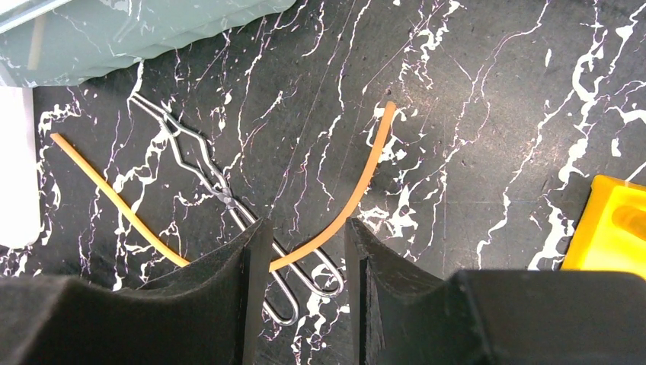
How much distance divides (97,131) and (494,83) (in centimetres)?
34.5

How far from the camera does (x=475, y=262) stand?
236 millimetres

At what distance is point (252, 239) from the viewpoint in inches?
4.44

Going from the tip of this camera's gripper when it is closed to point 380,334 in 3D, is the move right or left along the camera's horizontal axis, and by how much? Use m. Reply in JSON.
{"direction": "right", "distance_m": 0.019}

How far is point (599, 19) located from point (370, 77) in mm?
138

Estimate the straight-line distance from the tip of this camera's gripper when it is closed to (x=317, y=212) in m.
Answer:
0.115

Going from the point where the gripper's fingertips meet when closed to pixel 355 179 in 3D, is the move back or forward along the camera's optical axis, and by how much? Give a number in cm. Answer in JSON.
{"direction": "forward", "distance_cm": 10.2}

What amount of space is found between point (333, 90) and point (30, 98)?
1.041 feet

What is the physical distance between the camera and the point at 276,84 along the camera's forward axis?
25.7cm

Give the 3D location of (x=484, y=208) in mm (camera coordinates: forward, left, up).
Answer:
(228, -111, -16)

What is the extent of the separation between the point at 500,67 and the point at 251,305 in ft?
0.683

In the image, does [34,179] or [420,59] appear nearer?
[420,59]

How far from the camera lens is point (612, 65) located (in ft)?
0.640

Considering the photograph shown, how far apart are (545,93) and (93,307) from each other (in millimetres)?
249

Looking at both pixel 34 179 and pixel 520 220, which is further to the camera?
pixel 34 179

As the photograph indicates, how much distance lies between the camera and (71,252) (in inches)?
13.92

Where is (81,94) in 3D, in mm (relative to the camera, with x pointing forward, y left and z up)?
(314, 232, 88)

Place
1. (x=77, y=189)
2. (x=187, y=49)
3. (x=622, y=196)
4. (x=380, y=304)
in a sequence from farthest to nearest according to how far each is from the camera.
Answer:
(x=77, y=189), (x=187, y=49), (x=622, y=196), (x=380, y=304)

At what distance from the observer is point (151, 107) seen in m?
0.293

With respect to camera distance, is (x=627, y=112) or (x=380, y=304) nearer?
(x=380, y=304)

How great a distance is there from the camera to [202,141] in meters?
0.277

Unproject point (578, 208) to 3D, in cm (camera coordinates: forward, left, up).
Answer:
(21.2, -16.5, -1.5)

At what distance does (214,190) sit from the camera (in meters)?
0.283

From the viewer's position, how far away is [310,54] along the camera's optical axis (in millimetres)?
246

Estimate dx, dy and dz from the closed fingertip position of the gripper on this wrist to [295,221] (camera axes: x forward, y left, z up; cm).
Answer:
(12.2, 1.5, -1.2)

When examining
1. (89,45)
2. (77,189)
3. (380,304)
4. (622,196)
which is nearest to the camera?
(380,304)

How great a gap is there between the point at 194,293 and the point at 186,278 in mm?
18
